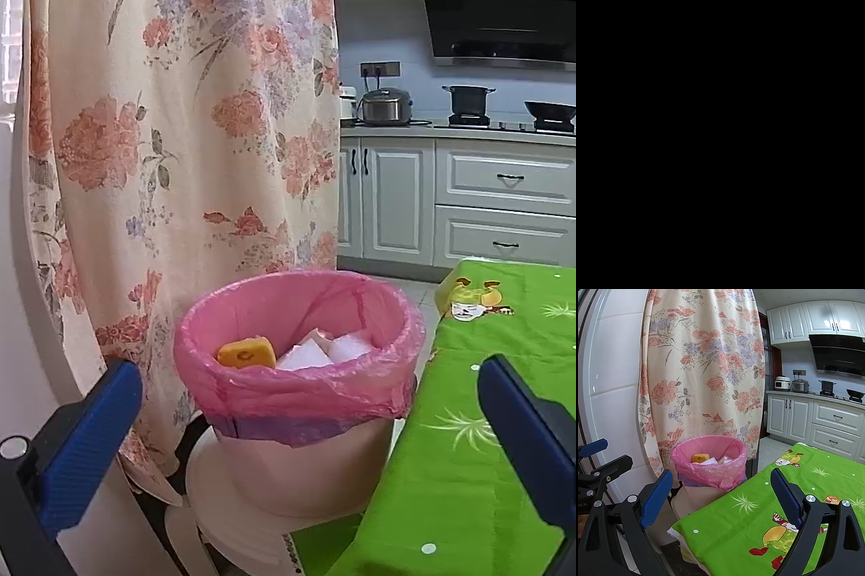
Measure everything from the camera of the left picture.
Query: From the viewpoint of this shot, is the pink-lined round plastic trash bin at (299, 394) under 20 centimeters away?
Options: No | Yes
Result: No
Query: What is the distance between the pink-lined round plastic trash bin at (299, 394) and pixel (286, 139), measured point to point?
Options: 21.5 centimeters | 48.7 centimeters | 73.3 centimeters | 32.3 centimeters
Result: 48.7 centimeters
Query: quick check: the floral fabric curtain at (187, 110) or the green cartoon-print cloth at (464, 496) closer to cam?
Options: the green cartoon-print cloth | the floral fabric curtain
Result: the green cartoon-print cloth
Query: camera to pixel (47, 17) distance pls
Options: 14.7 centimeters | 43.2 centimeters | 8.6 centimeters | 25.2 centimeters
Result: 25.2 centimeters
